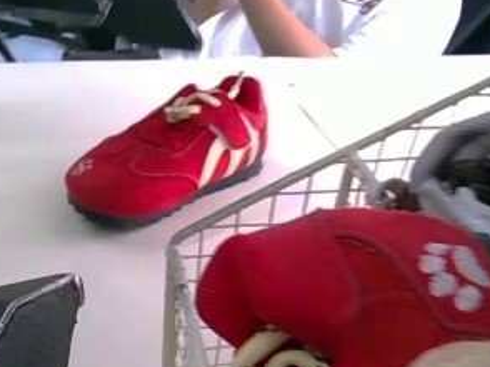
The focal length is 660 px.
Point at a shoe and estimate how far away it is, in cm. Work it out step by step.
Position in the image: (199, 145)
Edge pixels: (152, 114), (191, 199)
Span in pixels = sqrt((191 - 152)**2 + (199 - 114)**2) = 94 px
Real span ~ 6.1 cm
Distance from the camera = focal length * real span / span in pixels = 660 * 6.1 / 94 = 42.8 cm
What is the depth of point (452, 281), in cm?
12.3
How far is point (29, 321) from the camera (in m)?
0.081
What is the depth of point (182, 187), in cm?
42.3
